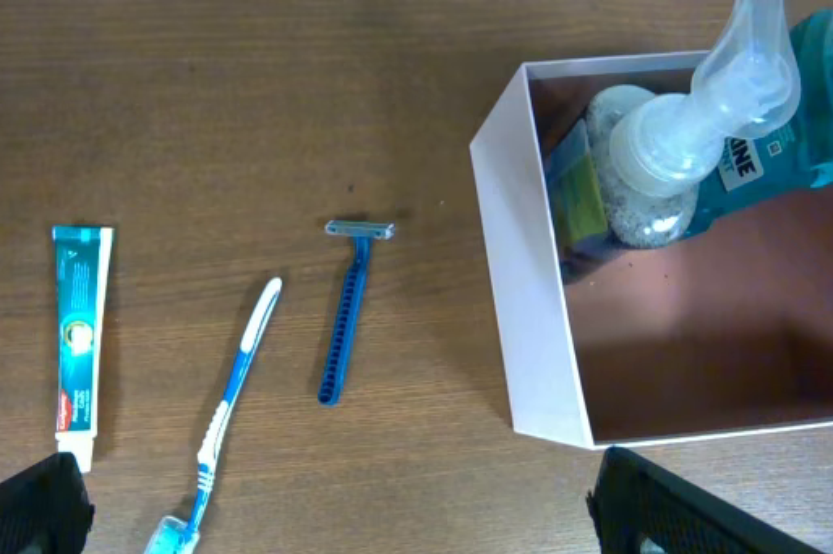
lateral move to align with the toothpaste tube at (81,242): 6 in to the left
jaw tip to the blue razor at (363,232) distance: 10 in
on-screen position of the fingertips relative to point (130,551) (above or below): above
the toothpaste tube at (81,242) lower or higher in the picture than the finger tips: higher
